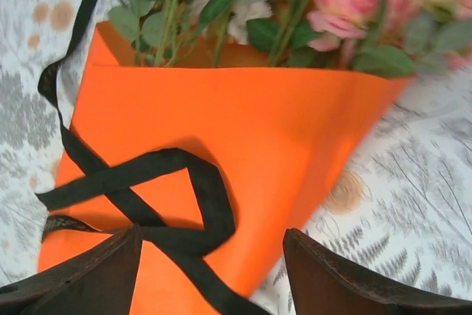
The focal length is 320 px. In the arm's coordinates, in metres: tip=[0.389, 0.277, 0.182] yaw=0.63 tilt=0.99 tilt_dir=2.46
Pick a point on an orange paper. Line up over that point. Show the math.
Orange paper: at (281, 131)
Where the gripper would land: (265, 226)
Gap right in the image ~ 0.018 m
Gap up in the image ~ 0.070 m
Image right, in the arm's axes = (cos(yaw), sin(yaw)) = (cos(0.63), sin(0.63)) = (0.808, 0.589)
Image up, in the arm's axes = (-sin(yaw), cos(yaw)) = (-0.589, 0.808)
Move = gap right * image right + gap up * image up = 0.018 * (0.808, 0.589) + 0.070 * (-0.589, 0.808) = (-0.027, 0.067) m
New position = tip + move = (0.389, 0.277) + (-0.027, 0.067) = (0.362, 0.344) m
Distance to move = sqrt((-0.027)**2 + 0.067**2) = 0.072 m
Already lined up (within 0.02 m)? 0.072 >= 0.02, so no
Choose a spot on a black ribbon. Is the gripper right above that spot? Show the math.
Black ribbon: at (185, 245)
Where the gripper would land: (265, 226)
Gap right in the image ~ -0.071 m
Gap up in the image ~ -0.018 m
Image right, in the arm's axes = (cos(yaw), sin(yaw)) = (cos(0.63), sin(0.63)) = (0.808, 0.589)
Image up, in the arm's axes = (-sin(yaw), cos(yaw)) = (-0.589, 0.808)
Move = gap right * image right + gap up * image up = -0.071 * (0.808, 0.589) + (-0.018) * (-0.589, 0.808) = (-0.047, -0.056) m
New position = tip + move = (0.389, 0.277) + (-0.047, -0.056) = (0.342, 0.221) m
Distance to move = sqrt((-0.047)**2 + (-0.056)**2) = 0.073 m
Lined up (within 0.02 m)? 0.073 >= 0.02, so no
